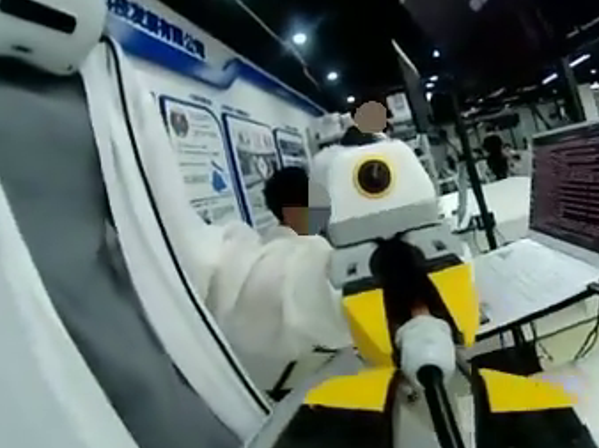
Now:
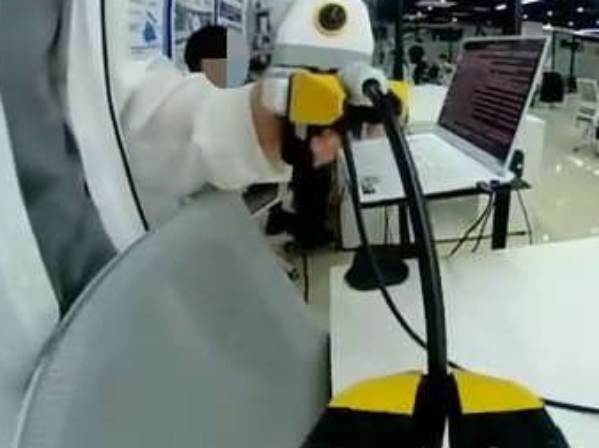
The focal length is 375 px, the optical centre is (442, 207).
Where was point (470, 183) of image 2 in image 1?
[580, 287]
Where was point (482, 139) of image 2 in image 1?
[580, 236]
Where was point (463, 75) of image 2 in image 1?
[541, 174]
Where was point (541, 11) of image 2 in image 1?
[585, 72]
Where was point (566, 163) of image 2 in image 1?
out of view
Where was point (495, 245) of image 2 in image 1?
out of view
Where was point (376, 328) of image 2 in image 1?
out of view
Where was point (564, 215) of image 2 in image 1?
out of view
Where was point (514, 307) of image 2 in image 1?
out of view
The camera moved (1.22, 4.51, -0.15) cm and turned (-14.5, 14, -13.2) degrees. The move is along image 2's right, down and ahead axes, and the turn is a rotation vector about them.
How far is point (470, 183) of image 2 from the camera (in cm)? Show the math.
Same point in image 1: (580, 287)
Lens distortion: too large to triangulate
Depth ≈ 59.6 cm
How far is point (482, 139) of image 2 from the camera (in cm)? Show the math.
Same point in image 1: (580, 236)
Lens distortion: too large to triangulate
Depth ≈ 67.9 cm
